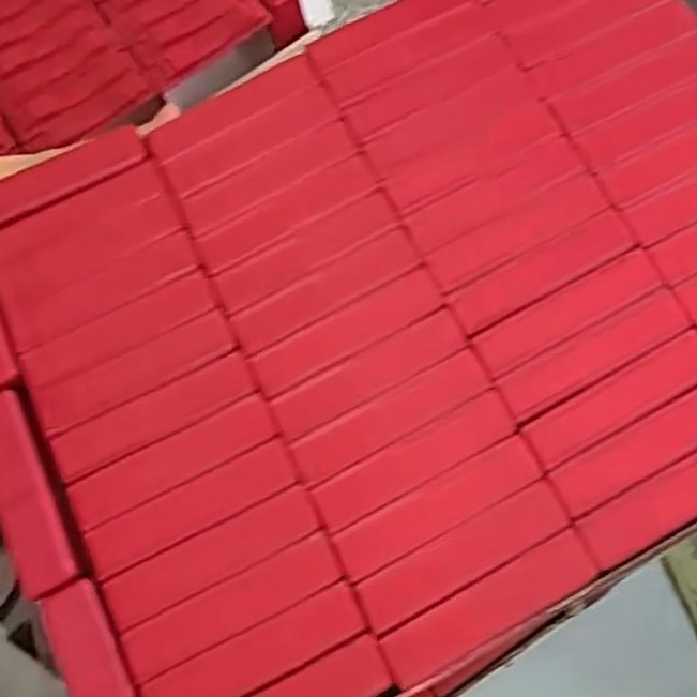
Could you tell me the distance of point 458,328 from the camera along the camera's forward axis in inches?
13.18

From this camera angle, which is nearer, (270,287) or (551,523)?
(551,523)

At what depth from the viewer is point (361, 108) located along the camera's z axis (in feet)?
1.22

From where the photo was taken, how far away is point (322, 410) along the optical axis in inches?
13.16

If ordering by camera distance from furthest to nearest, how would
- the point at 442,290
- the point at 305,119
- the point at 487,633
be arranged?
the point at 305,119 > the point at 442,290 > the point at 487,633

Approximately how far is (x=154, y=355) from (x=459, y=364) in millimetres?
138

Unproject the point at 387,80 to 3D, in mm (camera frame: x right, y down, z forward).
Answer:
(20, -136, 377)

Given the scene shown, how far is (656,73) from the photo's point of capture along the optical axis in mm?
359

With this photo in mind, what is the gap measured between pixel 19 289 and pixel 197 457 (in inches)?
4.78

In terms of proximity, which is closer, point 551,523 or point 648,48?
point 551,523

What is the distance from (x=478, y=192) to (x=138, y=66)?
0.941 feet

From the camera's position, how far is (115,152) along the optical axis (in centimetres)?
38.5

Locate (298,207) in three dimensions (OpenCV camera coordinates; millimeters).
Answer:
(-24, -68, 366)

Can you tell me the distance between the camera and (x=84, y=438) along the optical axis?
0.35 meters

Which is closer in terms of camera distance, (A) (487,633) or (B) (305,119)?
(A) (487,633)

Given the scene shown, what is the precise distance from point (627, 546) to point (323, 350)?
15.5 cm

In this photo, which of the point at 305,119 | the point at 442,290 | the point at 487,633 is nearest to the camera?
the point at 487,633

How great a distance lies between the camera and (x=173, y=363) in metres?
0.35

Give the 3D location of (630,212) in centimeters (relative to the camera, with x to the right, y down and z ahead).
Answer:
(13.1, -6.3, 33.5)

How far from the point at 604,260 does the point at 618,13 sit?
14.0 cm

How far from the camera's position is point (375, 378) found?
0.33m

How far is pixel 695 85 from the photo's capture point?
0.35 m

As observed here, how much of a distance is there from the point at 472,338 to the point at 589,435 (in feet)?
0.22
